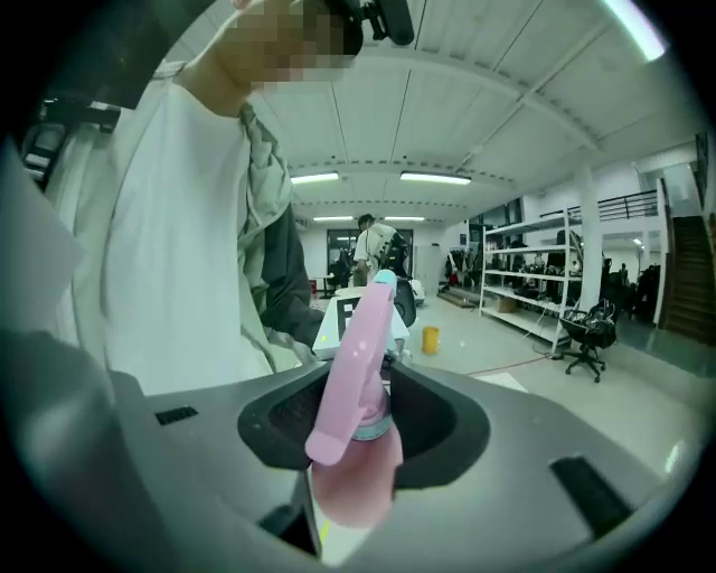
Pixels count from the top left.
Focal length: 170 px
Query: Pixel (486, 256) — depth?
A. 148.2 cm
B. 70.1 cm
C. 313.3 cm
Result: C
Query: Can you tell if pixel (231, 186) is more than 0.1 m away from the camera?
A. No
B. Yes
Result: B
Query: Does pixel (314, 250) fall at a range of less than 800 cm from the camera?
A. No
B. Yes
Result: B
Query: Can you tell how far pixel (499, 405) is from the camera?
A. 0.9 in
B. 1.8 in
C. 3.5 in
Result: B
